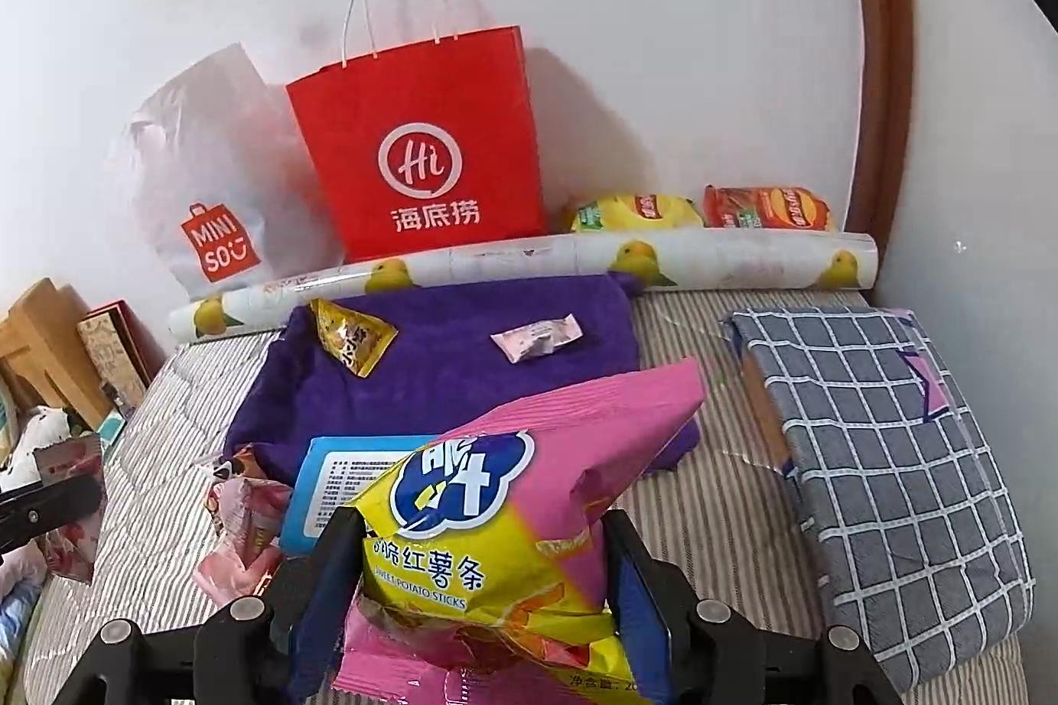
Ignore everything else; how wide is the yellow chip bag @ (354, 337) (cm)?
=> 5.0 centimetres
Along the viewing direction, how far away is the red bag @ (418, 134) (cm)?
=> 39.9 centimetres
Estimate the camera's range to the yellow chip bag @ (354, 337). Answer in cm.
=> 44.3 centimetres
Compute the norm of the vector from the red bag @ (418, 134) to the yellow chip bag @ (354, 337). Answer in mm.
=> 208 millimetres
